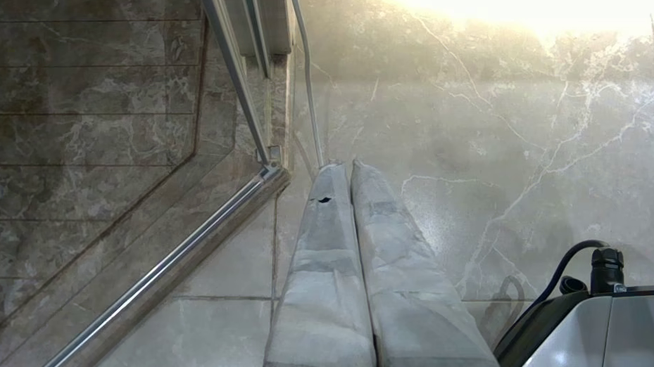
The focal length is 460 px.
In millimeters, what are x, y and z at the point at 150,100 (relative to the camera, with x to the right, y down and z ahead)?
(-243, -114, 619)

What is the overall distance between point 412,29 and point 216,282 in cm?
45.6

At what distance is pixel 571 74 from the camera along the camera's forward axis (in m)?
0.69

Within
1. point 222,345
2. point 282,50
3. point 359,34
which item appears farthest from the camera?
point 359,34

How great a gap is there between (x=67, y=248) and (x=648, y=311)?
23.86 inches

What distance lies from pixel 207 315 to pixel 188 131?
0.24m

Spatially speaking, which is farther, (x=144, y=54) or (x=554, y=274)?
(x=144, y=54)

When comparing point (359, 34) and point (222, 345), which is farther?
point (359, 34)

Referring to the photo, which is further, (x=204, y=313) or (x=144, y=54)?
(x=144, y=54)

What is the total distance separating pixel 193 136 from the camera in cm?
60.9

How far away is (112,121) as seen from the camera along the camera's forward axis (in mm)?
606

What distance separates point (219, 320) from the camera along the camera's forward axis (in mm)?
555

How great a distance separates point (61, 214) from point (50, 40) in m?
0.26

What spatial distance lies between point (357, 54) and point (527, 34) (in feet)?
0.85

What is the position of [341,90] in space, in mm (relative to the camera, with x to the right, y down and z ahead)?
(18, -132, 653)

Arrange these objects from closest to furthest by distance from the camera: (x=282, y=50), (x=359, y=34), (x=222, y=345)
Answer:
(x=222, y=345), (x=282, y=50), (x=359, y=34)

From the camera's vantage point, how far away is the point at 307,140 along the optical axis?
0.63 meters

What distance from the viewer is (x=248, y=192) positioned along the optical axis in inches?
22.34

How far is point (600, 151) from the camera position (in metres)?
0.67

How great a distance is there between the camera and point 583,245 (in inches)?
23.71

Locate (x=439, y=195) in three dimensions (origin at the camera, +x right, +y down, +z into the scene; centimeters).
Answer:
(15.1, 1.7, 62.6)

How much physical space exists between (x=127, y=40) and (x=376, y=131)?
1.233 ft

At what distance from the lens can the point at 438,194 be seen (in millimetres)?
626
